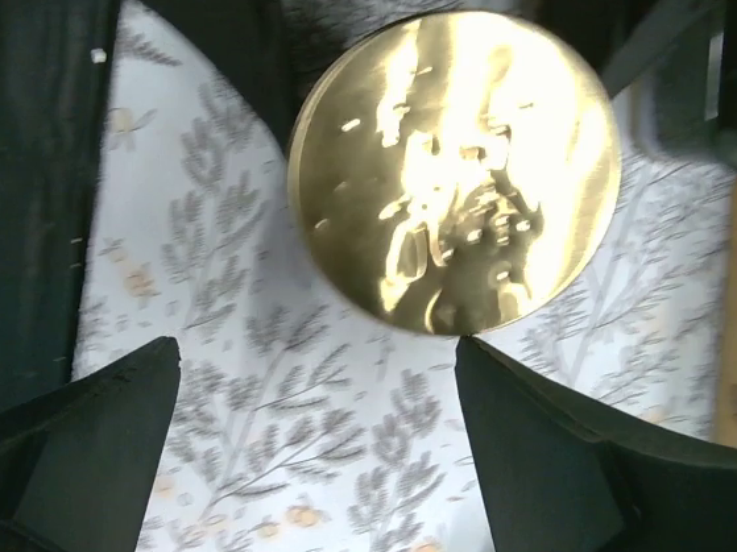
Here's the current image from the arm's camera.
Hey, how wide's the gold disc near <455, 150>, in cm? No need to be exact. ~8 centimeters
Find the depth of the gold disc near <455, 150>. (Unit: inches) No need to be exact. ~5 inches
